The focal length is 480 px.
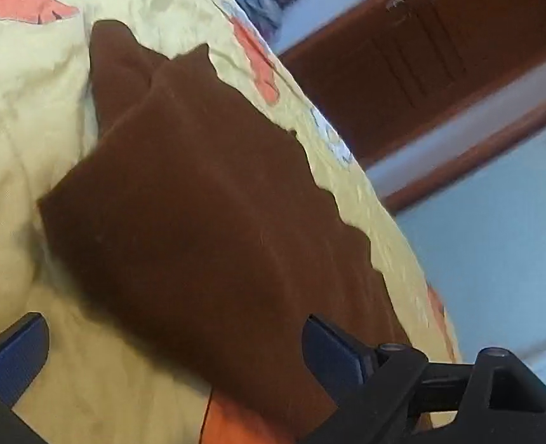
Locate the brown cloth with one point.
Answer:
(196,216)

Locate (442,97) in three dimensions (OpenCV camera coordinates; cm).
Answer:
(99.4, -68.4, 253.8)

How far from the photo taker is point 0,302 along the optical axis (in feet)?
0.41

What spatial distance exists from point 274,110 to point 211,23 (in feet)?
0.35

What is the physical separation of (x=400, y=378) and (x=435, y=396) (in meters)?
0.01

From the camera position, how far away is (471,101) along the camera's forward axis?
2.53 metres

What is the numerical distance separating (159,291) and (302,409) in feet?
0.32

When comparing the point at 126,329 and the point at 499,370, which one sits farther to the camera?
the point at 126,329

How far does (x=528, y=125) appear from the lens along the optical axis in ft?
4.79

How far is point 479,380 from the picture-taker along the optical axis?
0.09 meters

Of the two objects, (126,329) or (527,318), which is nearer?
(126,329)

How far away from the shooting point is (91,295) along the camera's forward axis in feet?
0.52

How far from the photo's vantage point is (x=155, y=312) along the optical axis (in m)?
0.17

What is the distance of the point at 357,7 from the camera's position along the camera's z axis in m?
2.21

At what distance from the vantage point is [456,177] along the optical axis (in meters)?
1.57

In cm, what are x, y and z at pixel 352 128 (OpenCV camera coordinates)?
(46.4, -51.9, 265.4)

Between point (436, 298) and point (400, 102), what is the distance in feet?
6.32

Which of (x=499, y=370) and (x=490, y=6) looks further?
(x=490, y=6)
